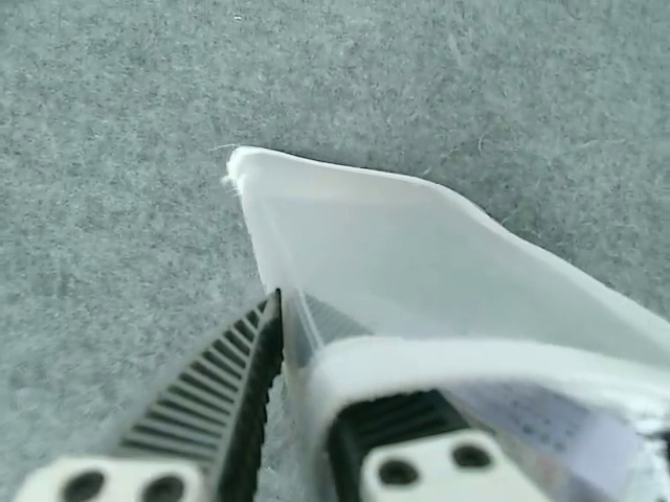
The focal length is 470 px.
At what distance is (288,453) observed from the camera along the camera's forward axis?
27.0 centimetres

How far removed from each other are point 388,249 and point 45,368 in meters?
0.203

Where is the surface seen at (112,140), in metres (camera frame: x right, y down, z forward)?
(-0.129, -0.067, 0.274)

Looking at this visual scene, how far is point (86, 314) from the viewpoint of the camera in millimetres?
267

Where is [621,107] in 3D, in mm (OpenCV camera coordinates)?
(185, -97, 308)

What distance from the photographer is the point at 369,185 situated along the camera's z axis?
283mm

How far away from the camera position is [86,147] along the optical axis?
272 mm

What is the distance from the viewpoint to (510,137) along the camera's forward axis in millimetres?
300

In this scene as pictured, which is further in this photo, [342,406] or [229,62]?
[229,62]

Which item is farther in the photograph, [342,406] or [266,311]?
[266,311]

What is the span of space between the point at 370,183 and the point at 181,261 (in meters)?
0.120

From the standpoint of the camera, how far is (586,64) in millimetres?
311

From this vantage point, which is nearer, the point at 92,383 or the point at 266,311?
the point at 266,311

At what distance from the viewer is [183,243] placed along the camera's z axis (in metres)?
0.274

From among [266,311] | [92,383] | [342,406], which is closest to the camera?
[342,406]

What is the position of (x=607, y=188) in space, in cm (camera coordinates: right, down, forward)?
(17.3, -4.3, 30.2)

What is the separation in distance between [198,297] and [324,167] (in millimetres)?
105

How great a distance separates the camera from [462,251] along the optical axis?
28.0 cm

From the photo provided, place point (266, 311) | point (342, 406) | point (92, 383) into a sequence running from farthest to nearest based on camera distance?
1. point (92, 383)
2. point (266, 311)
3. point (342, 406)

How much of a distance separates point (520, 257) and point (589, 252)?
4.8cm

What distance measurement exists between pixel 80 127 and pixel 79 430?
0.170 m

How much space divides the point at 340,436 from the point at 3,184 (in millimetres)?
276

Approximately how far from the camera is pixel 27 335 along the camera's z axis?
26.5 cm
